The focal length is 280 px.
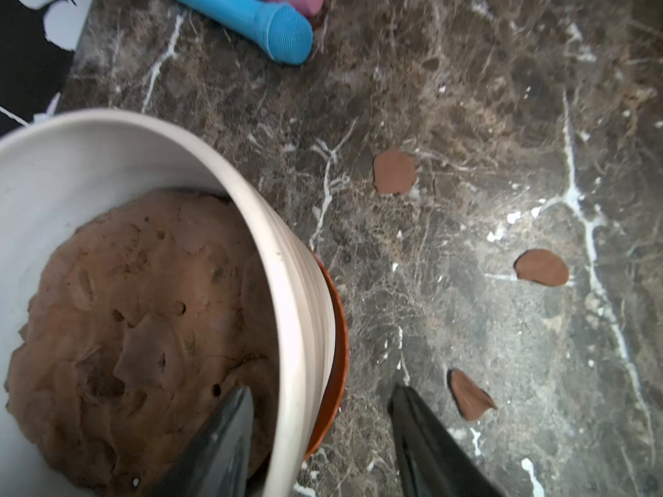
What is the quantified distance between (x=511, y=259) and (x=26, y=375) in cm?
35.1

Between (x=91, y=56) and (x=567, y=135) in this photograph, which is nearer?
(x=567, y=135)

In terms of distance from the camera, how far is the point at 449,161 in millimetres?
273

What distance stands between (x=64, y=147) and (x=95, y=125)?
3.1cm

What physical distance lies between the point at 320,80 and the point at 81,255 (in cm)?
26.8

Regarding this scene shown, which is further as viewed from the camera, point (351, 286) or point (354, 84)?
point (354, 84)

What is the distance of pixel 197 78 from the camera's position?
327 millimetres

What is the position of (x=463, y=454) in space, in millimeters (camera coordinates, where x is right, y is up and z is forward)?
(31, -45, 67)

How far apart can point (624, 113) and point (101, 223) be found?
0.435m

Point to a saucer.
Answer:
[341, 343]

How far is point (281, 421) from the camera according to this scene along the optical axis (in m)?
0.083

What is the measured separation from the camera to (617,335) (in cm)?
23.3

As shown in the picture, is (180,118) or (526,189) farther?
(180,118)

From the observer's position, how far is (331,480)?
0.239 meters

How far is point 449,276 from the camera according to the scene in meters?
0.255

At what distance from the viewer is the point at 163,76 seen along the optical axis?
13.11 inches

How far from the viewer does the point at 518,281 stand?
0.248 metres

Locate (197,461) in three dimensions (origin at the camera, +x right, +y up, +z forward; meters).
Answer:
(-0.031, -0.046, 0.064)
